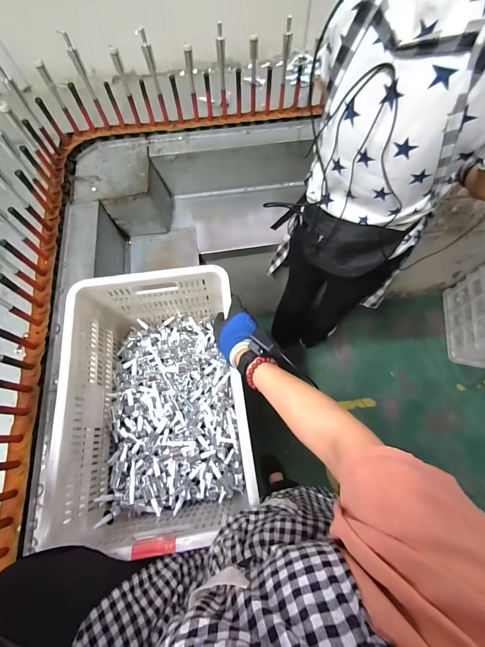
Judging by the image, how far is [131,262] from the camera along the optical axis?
1045mm

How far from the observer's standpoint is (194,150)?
3.279ft

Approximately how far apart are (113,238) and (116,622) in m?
0.977

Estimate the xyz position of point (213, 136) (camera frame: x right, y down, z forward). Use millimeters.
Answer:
(-106, -687, 1001)

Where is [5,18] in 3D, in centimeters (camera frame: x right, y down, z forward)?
(-81.9, -105.1, 93.8)

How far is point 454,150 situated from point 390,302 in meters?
1.253

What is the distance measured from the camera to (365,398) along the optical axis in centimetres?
147.5

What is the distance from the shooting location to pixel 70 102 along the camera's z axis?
88.7cm

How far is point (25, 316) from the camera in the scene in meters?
0.679

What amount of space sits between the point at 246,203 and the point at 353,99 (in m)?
0.737

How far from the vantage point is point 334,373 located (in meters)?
1.559

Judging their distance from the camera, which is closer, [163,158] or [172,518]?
[172,518]

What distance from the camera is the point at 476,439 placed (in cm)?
138.6

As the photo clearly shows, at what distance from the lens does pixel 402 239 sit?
0.697m

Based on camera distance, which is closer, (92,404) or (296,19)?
(92,404)

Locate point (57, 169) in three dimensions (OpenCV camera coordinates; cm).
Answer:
(-61.4, -50.9, 90.0)

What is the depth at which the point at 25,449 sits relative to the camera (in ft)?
1.933

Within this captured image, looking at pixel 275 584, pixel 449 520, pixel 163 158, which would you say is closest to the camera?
pixel 449 520

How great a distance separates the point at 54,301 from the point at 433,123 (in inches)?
35.78

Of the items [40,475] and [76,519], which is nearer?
[76,519]

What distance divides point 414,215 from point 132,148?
0.952m

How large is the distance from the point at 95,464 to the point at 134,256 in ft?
2.419

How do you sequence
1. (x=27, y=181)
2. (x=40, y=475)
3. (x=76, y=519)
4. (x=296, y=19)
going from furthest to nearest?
1. (x=296, y=19)
2. (x=27, y=181)
3. (x=40, y=475)
4. (x=76, y=519)
